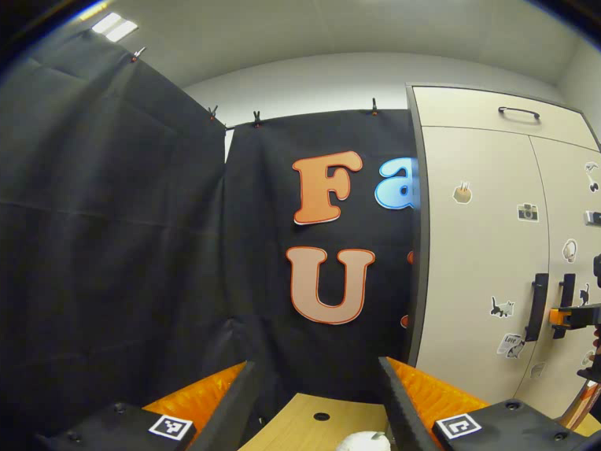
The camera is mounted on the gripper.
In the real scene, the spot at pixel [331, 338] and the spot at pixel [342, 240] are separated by 43.9 centimetres, point to point.
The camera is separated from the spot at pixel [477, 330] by 34.1 centimetres.
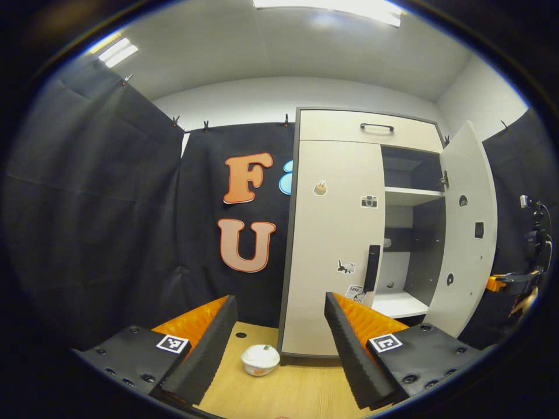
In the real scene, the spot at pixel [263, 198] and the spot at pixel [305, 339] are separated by 78.8 centimetres, point to point.
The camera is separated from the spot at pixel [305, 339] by 46.3 centimetres.
